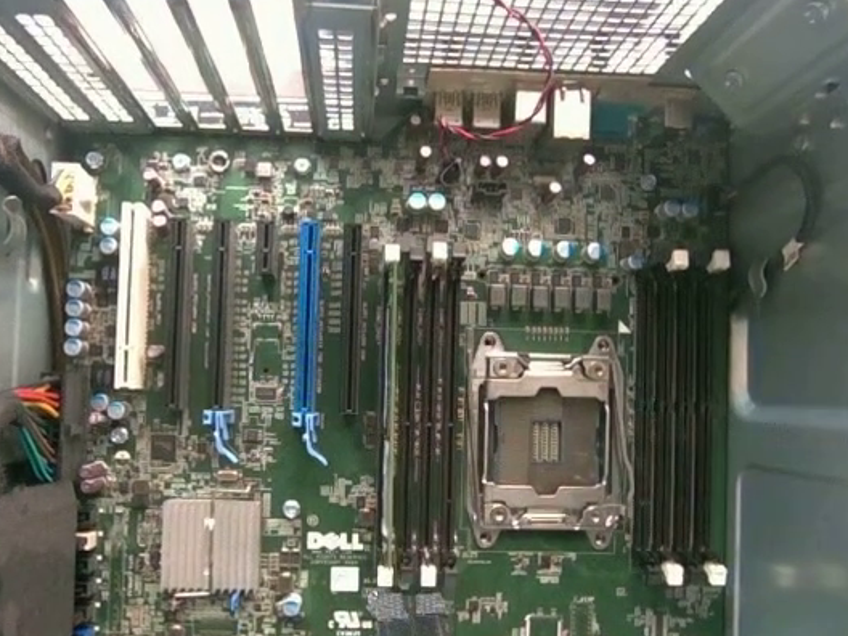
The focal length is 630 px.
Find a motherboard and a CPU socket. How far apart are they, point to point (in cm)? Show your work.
Motherboard: at (407, 375), depth ≈ 30.4 cm
CPU socket: at (540, 434), depth ≈ 30.4 cm
Difference across the image ≈ 7.0 cm
Depth difference = 30.4 - 30.4 = 0.0 cm
Distance = √(difference across the image² + depth difference²) = √(7.0² + 0.0²) = 7.0 cm
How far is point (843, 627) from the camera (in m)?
0.236
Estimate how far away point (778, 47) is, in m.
0.222
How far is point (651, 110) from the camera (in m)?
0.303
